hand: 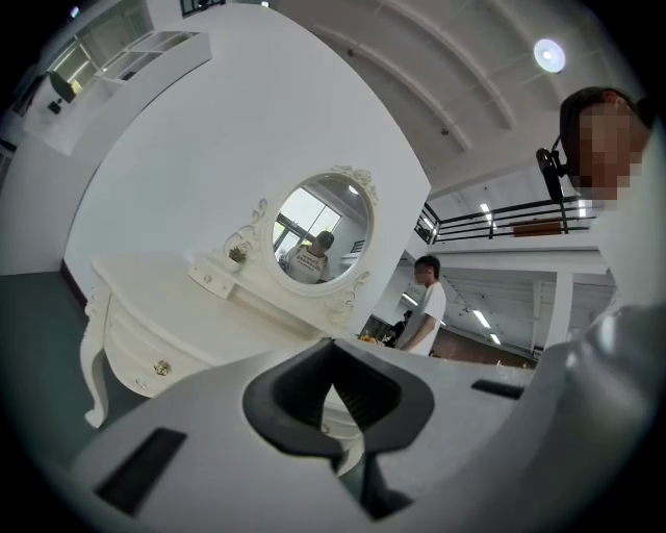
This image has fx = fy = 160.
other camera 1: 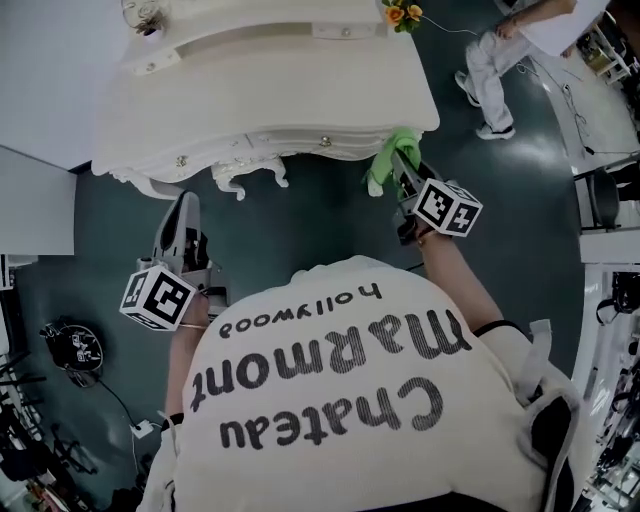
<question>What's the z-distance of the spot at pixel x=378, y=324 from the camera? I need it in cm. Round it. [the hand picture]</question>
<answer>It's about 412 centimeters away.</answer>
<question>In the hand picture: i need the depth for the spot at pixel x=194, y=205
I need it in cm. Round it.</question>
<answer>I'd estimate 51 centimeters.</answer>
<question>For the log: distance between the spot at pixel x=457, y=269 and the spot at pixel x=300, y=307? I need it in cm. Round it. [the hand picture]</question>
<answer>roughly 288 centimeters</answer>
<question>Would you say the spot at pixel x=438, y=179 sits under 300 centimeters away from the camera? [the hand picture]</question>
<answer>No</answer>
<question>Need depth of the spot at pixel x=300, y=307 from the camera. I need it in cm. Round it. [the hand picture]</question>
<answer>68 centimeters.</answer>
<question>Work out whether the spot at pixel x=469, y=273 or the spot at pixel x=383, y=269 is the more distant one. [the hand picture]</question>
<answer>The spot at pixel x=469, y=273 is further.</answer>
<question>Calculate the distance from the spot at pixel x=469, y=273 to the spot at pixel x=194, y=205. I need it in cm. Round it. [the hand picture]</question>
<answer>345 centimeters or so.</answer>
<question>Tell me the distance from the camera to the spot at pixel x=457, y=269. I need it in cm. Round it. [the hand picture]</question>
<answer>Close to 234 centimeters.</answer>
